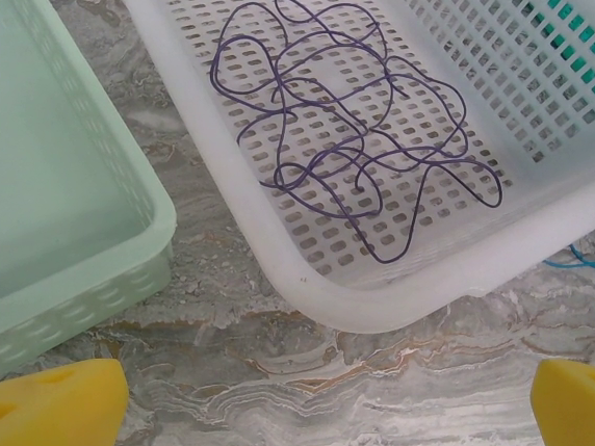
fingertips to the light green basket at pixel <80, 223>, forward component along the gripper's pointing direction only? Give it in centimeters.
13 cm.
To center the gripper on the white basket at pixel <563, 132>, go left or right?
Right.
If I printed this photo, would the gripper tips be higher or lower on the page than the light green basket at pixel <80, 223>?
Lower.
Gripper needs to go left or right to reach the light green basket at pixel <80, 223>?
Left.
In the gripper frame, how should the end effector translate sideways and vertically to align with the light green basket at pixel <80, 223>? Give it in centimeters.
Left 14 cm, down 2 cm.
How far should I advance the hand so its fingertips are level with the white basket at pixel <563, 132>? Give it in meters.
0.21 m.
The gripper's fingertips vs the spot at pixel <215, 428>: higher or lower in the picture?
Higher.
